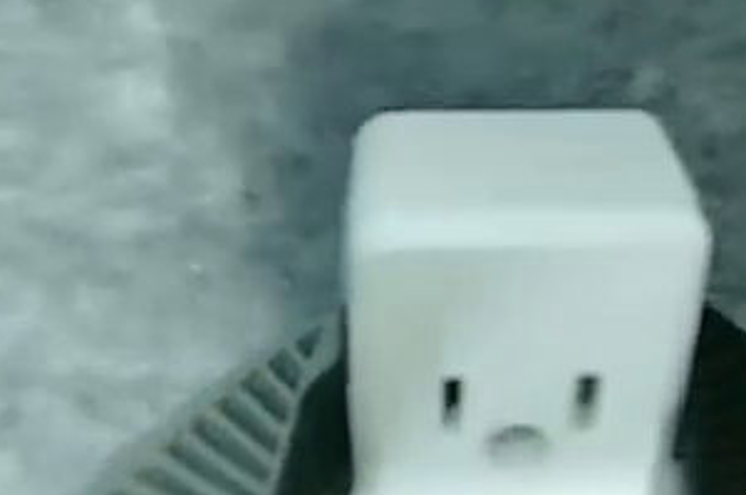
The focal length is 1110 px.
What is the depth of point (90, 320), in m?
0.11
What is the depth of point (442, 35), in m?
0.10
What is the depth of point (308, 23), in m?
0.10
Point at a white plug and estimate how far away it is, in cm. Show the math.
Pixel: (524, 246)
Endpoints: (350, 373), (685, 373)
Apparent size = 685 - 350 = 335 px
Physical size ~ 2.9 cm
Distance from the camera = focal length * physical size / apparent size = 1110 * 2.9 / 335 = 9.6 cm
